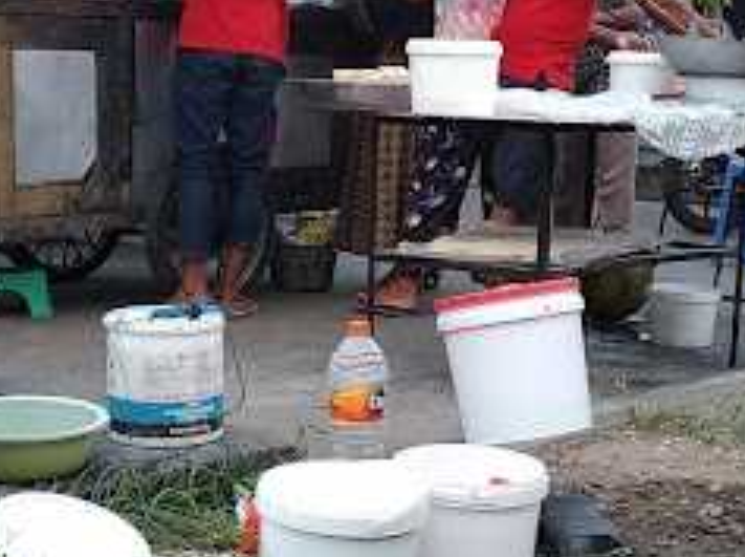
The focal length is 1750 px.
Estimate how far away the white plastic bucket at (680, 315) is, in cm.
734.8
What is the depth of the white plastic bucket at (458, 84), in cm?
626.2
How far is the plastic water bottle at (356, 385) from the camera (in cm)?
452.7
